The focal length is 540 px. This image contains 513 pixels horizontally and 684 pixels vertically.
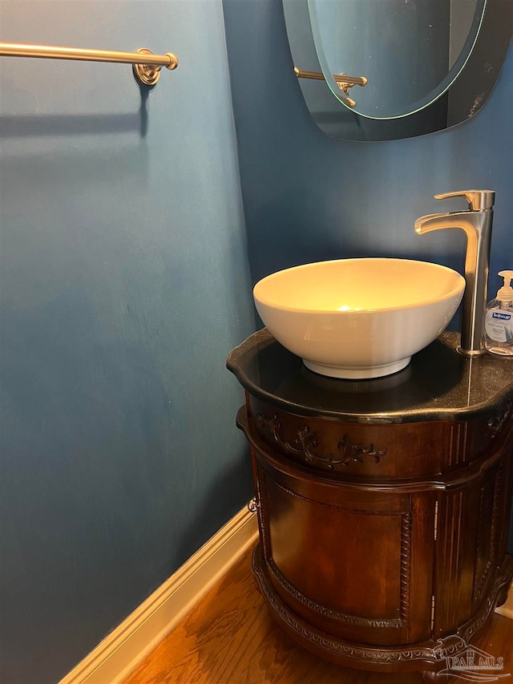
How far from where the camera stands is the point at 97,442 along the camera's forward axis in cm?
118

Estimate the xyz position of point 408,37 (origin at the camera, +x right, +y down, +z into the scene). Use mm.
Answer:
(307, -616, 1091)

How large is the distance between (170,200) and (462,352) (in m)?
0.72

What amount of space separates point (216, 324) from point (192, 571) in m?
0.68

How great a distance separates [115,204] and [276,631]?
1.12m

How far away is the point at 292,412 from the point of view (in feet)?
3.01

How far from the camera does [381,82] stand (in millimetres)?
1150

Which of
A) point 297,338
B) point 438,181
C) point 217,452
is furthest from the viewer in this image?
point 217,452

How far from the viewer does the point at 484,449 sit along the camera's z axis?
96cm

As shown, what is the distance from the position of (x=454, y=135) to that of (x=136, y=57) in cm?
64

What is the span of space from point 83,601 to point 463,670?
34.5 inches

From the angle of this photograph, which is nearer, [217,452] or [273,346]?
[273,346]

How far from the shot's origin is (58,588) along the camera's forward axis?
3.76 feet

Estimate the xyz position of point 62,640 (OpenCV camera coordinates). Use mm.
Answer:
(-422, 647, 1170)

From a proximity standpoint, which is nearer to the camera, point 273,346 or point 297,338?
point 297,338

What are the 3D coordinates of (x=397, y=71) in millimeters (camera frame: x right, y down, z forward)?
(294, -562, 1121)

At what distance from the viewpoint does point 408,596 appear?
3.29ft

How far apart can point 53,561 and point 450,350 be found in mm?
922

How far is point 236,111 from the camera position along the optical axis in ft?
4.55

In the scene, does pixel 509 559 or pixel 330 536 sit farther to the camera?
pixel 509 559

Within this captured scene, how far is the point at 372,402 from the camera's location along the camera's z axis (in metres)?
0.90

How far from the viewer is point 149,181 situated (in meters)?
1.20

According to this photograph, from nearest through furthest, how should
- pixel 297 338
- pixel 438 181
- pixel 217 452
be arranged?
1. pixel 297 338
2. pixel 438 181
3. pixel 217 452
